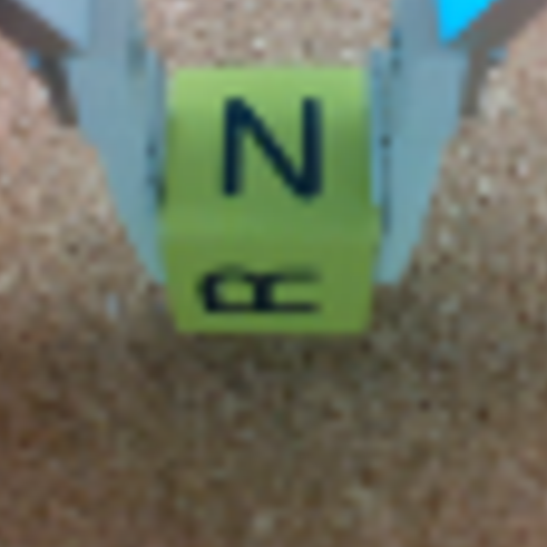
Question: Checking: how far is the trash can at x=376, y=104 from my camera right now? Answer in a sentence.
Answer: I don't see the trash can anywhere in the frame.

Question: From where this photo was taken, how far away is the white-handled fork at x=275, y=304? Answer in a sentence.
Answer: I don't see a white-handled fork.

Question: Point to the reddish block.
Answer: I don't see any reddish block in this image.

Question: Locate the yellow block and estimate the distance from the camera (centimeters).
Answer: x=268, y=249, 17.7 cm

